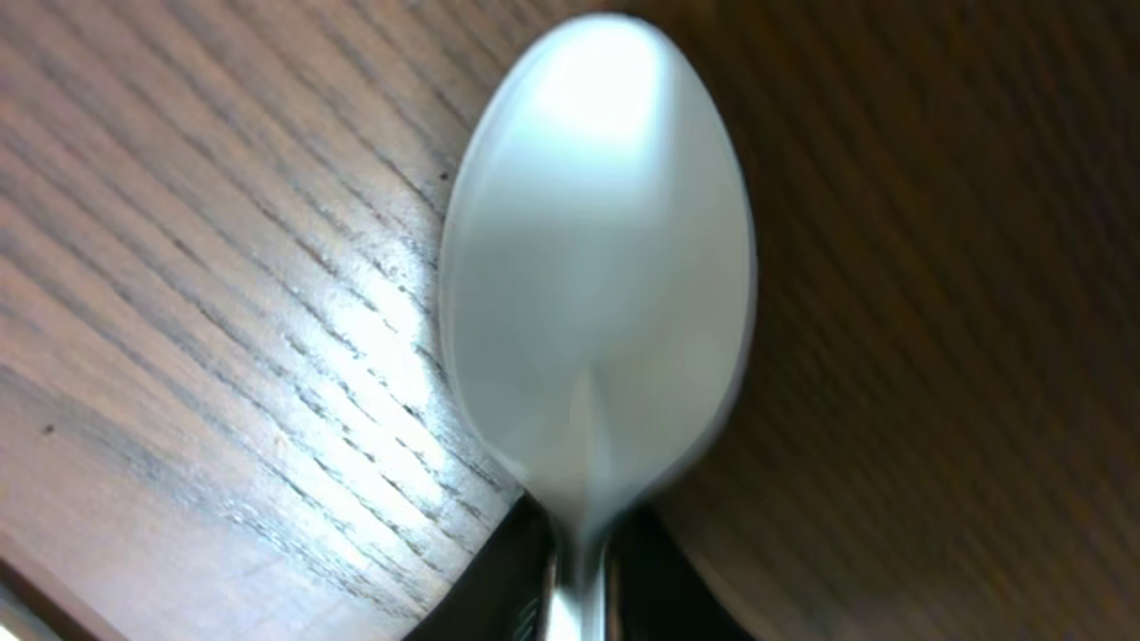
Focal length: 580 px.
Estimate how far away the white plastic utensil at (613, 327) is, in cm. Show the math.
Real span ≈ 4.2 cm
Edges: (441, 319), (748, 335)
Span in the image = √((748 − 441)² + (335 − 319)²) = 307 px
Depth = focal length × real span ÷ span in the image = 580 × 4.2 ÷ 307 = 7.9 cm
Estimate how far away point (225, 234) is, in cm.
7.9
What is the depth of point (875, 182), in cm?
7.5
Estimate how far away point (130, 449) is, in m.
0.092
